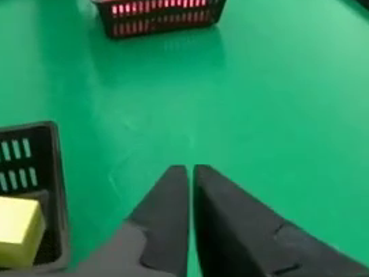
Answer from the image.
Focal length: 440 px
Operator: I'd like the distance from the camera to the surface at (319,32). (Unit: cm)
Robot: Roughly 48.8 cm from the viewpoint.
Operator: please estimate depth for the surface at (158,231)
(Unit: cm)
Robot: The camera is 7.1 cm from the surface at (158,231).
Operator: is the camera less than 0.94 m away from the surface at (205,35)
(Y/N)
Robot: Y.
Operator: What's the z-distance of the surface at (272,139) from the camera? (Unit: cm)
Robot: Depth: 35.8 cm.
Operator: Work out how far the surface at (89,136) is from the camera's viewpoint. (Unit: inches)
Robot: Roughly 13.9 in.
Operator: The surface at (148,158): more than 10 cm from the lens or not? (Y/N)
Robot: Y.
